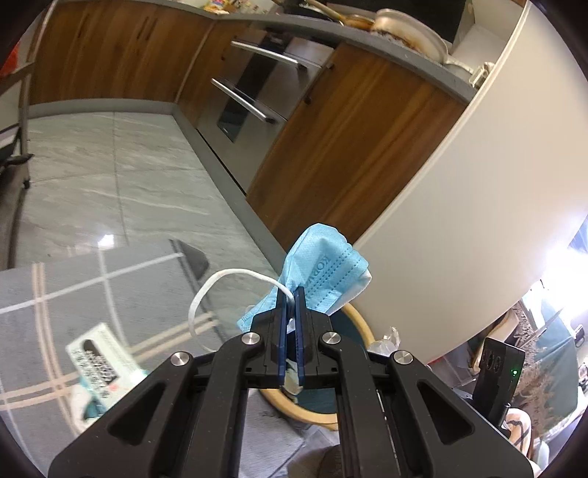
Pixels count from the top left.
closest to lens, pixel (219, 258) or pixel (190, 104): Pixel (219, 258)
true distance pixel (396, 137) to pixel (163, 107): 1.480 metres
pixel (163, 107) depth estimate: 1.158 metres
